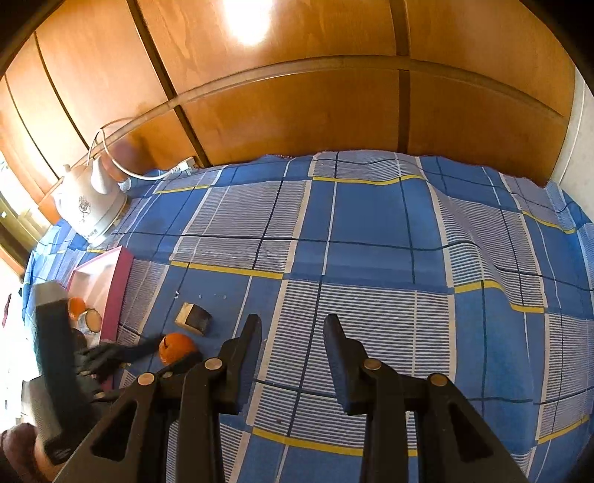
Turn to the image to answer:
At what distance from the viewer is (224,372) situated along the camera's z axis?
0.07 meters

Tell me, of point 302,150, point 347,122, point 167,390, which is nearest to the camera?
point 167,390

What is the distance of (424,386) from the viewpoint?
0.217 ft

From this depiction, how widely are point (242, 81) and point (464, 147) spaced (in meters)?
0.39

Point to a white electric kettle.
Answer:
(91,206)

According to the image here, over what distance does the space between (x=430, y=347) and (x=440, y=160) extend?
0.30m

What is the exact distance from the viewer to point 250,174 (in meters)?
0.35

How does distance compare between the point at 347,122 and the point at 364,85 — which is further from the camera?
the point at 347,122

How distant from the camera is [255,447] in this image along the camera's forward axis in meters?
0.14

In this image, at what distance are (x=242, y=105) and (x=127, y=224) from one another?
0.32 metres

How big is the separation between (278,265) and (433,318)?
0.17 meters

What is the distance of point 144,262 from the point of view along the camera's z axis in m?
0.30

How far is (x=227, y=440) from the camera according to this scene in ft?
0.50

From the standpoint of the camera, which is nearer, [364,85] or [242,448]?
[242,448]

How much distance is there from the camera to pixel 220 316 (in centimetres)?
22.9

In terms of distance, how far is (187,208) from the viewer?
0.35 metres

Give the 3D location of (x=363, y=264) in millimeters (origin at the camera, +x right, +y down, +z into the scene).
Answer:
(73, 5, 226)

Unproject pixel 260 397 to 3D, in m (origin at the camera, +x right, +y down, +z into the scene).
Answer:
(-0.028, 0.121, 0.174)
